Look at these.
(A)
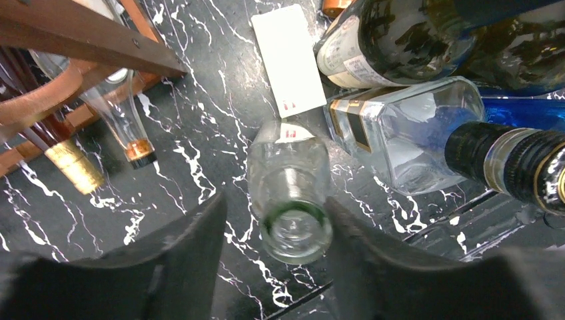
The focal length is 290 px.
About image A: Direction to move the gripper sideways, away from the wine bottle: left.
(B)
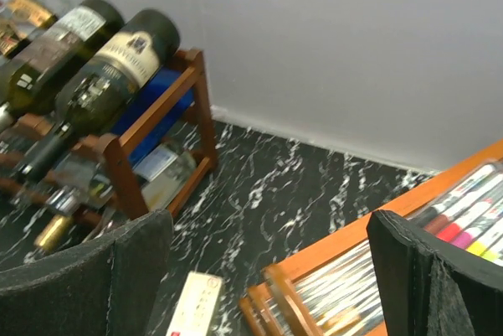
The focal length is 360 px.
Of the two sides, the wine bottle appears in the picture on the left.
